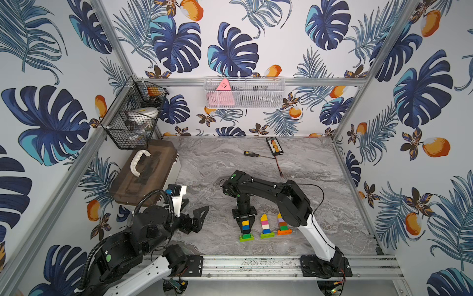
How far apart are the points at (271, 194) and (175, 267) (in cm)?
42.6
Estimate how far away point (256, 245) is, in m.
0.82
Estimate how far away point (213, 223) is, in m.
0.88
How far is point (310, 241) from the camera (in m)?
0.66
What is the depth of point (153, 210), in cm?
45.0
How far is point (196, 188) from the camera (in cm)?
99.5
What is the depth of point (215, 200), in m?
0.95
